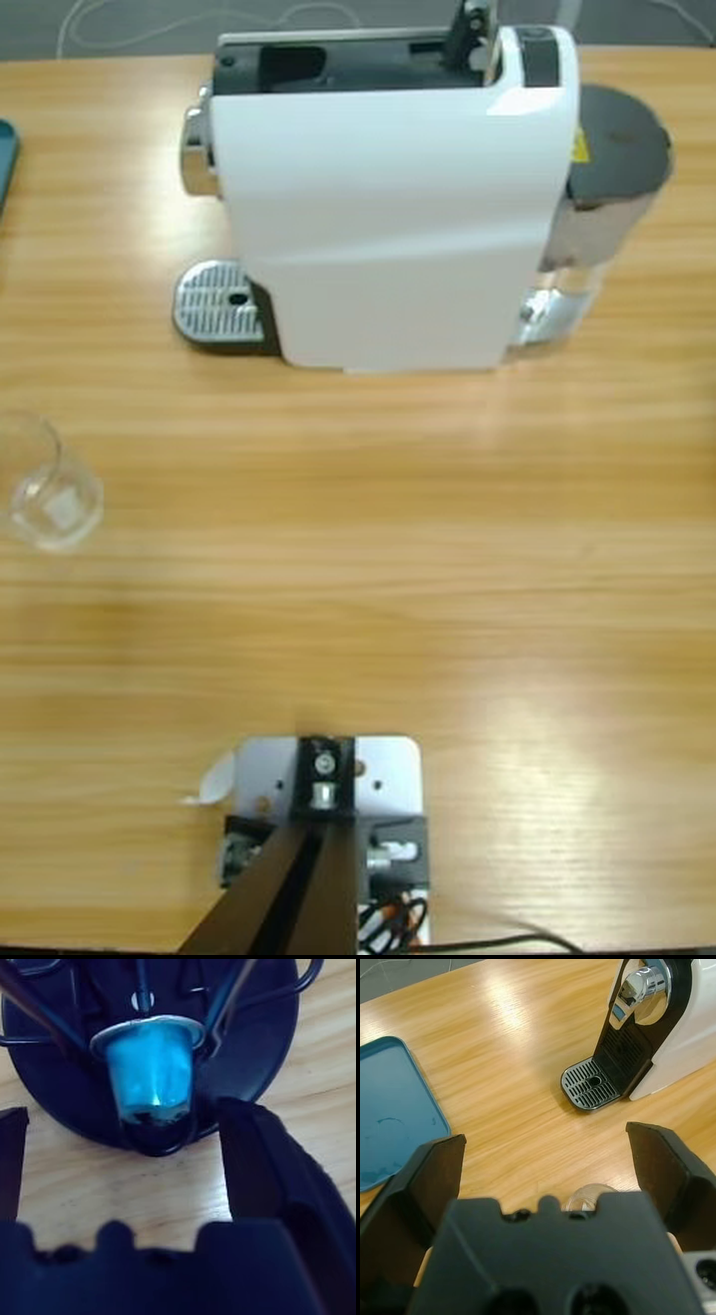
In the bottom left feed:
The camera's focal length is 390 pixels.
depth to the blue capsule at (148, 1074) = 0.114 meters.
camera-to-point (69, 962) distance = 0.138 meters.
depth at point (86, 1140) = 0.155 meters.
